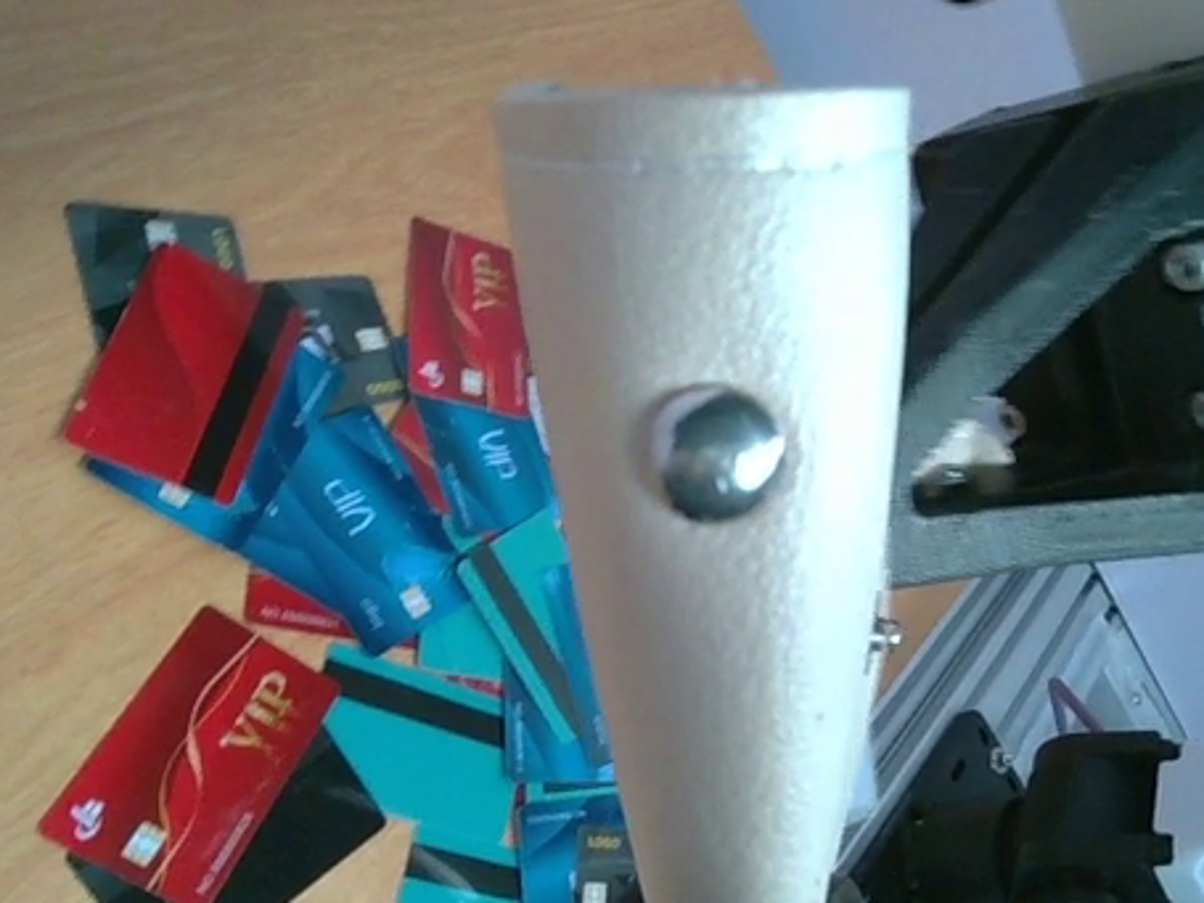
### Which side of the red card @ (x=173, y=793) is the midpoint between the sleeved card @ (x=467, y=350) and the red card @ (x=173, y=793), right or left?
right

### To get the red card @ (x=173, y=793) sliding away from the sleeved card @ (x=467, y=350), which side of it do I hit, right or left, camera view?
right

